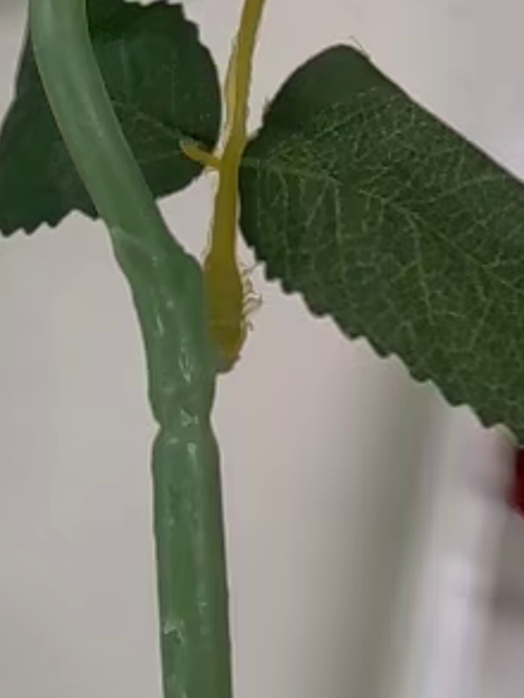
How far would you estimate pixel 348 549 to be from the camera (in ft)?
0.903

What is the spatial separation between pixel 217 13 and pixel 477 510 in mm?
184

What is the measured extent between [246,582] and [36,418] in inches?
3.28

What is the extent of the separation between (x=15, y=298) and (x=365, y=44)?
140 mm

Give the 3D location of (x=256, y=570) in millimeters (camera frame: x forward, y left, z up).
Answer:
(277, 2, -66)

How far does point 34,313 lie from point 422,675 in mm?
162

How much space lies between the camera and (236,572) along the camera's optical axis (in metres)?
0.277

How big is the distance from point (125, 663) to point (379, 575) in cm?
8.0

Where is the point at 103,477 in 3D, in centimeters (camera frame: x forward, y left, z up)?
(28.7, 4.9, -4.0)

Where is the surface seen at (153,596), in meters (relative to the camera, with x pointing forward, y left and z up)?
(0.278, 0.033, -0.074)

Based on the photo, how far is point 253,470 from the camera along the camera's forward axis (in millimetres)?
283

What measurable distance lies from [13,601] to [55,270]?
0.348 feet

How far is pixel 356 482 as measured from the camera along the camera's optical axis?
0.279 meters

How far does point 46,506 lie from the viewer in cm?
28.7

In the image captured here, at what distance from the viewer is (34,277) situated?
0.303m

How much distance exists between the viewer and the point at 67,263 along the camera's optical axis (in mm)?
303

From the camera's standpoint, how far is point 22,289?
11.91 inches

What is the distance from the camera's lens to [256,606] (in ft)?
0.900
